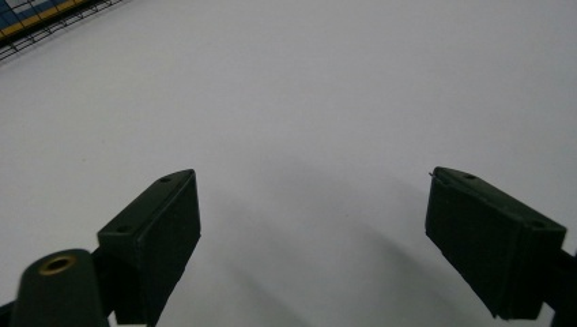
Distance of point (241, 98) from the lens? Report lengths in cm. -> 17.5 cm
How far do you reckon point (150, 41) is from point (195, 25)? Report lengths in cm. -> 3.6 cm
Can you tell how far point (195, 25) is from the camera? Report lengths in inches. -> 8.9 in
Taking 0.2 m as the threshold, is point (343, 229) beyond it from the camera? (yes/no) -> no
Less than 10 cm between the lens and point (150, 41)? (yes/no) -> no
